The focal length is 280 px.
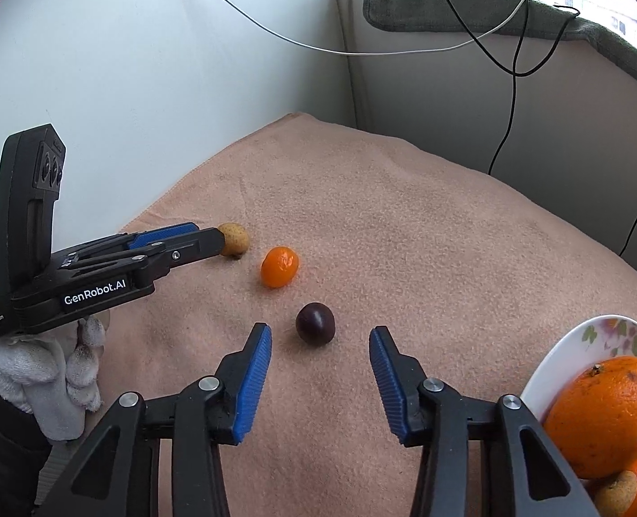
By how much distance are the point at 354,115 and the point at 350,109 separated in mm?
20

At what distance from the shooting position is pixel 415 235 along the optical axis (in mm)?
192

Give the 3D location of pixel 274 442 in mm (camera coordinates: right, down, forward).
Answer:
(-24, 100, 125)

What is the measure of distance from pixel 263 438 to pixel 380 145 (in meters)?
0.279

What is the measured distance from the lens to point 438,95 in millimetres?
313

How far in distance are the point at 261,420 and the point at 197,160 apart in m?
0.289

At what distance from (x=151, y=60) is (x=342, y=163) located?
0.765 feet

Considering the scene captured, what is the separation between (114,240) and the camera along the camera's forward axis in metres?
0.164

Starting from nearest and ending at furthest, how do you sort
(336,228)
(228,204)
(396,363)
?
(396,363) → (336,228) → (228,204)

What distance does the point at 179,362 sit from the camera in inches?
6.44

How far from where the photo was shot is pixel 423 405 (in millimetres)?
69

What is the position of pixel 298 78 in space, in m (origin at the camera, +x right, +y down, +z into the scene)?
(-0.028, -0.260, 0.336)

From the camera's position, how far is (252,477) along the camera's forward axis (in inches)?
4.44

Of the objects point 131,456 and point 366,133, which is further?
point 366,133

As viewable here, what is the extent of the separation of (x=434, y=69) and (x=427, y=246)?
0.282 meters

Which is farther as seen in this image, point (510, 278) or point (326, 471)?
point (510, 278)

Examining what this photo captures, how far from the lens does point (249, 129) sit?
0.328 m

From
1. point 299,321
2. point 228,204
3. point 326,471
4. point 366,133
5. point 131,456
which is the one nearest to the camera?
point 131,456

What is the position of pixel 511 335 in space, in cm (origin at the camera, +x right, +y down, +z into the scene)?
(11.9, 4.7, 13.4)

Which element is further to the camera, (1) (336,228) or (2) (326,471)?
(1) (336,228)

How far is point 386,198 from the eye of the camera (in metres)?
0.221

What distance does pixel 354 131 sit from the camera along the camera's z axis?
0.301m

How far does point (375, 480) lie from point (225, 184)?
292mm
